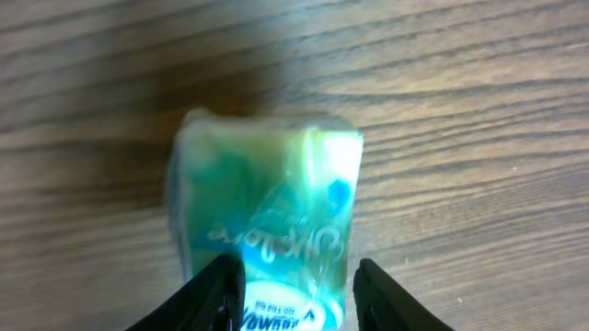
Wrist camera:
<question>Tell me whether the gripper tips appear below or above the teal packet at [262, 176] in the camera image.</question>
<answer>Below.</answer>
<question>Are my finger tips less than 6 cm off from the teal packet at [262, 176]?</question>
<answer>Yes.</answer>
